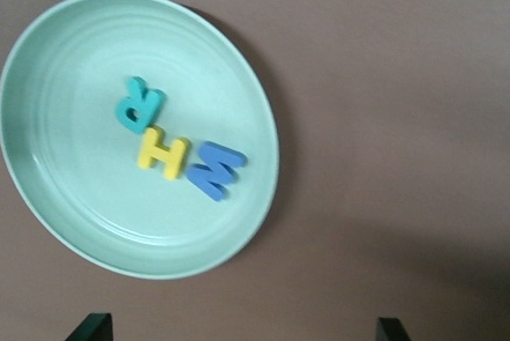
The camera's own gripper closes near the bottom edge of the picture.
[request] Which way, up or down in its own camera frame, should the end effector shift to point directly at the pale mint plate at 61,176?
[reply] Up
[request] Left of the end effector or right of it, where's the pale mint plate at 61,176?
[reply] Left
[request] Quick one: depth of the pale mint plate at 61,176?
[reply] 33.8 cm
